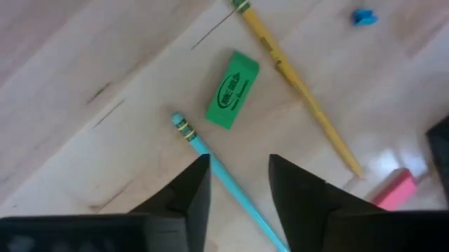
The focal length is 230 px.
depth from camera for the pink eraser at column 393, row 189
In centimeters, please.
20.4
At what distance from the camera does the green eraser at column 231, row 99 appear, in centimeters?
15.3
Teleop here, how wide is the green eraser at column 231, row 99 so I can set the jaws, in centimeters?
2.0
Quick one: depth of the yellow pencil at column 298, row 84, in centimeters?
16.4
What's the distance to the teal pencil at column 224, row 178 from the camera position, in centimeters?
16.5
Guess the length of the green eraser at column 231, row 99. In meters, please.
0.049
